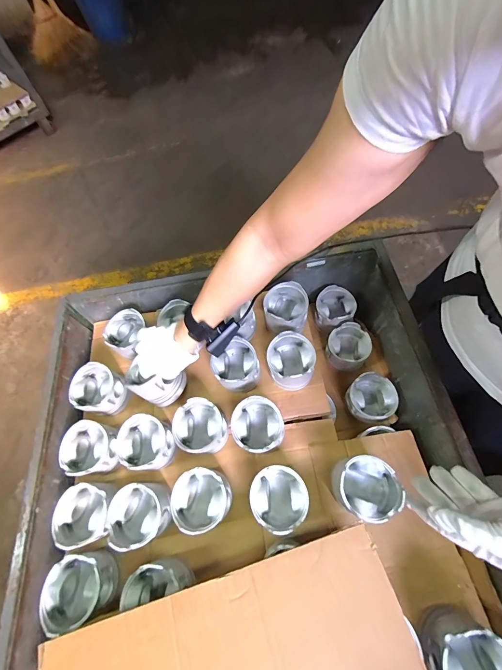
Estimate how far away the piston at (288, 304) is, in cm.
64.2
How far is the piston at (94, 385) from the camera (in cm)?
63.6
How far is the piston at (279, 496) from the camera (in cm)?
51.0
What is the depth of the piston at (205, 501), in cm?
52.6
